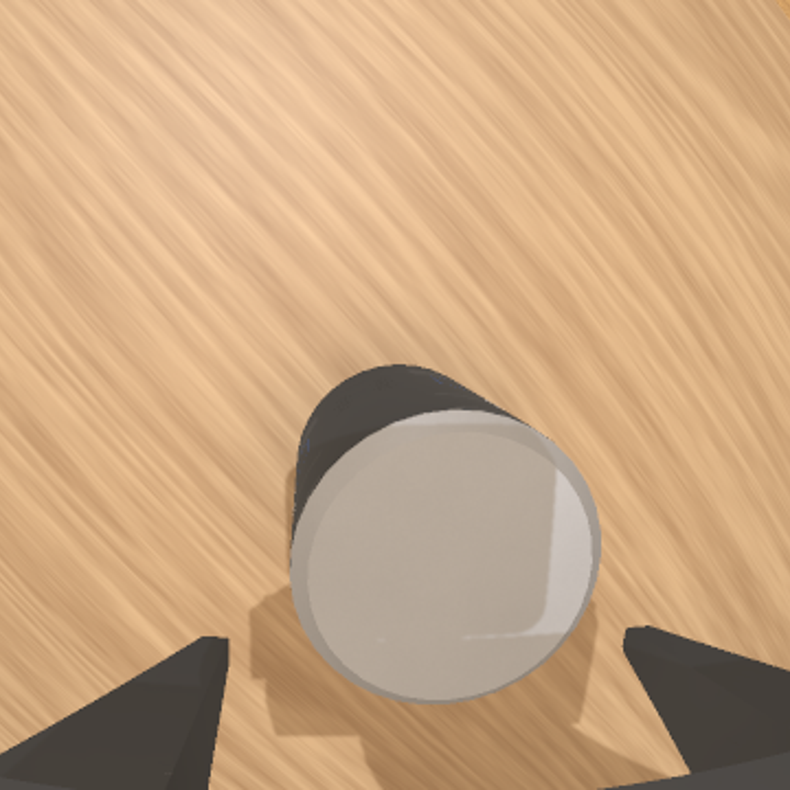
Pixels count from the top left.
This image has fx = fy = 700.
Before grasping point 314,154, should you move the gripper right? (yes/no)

No

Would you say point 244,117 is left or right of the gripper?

Left

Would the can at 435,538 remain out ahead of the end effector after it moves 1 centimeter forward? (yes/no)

Yes

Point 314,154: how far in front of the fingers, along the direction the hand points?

Approximately 0.130 meters

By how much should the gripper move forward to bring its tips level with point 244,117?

Approximately 0.130 meters

